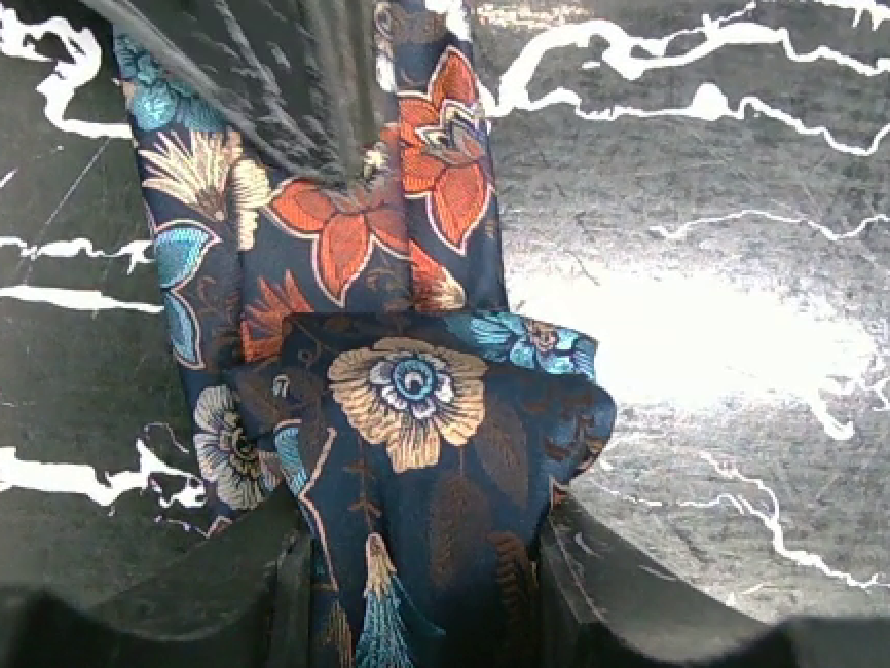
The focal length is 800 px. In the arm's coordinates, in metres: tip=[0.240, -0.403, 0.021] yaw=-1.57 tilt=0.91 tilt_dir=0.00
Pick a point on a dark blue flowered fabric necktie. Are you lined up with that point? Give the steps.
Dark blue flowered fabric necktie: pixel (405, 403)
Spot straight below the gripper: (438, 473)
Offset right in the image ~ -0.005 m
Offset up in the image ~ 0.012 m
Image right, in the arm's axes = (cos(yaw), sin(yaw)) = (cos(-1.57), sin(-1.57)) = (0.001, -1.000)
Image up, in the arm's axes = (-sin(yaw), cos(yaw)) = (1.000, 0.001)
Move = offset right * image right + offset up * image up = -0.005 * (0.001, -1.000) + 0.012 * (1.000, 0.001) = (0.012, 0.005) m
New position = tip + move = (0.240, -0.403) + (0.012, 0.005) = (0.252, -0.398) m
Distance to move = sqrt(0.012**2 + 0.005**2) = 0.013 m
Lined up (within 0.02 m)? 0.013 < 0.02, so yes
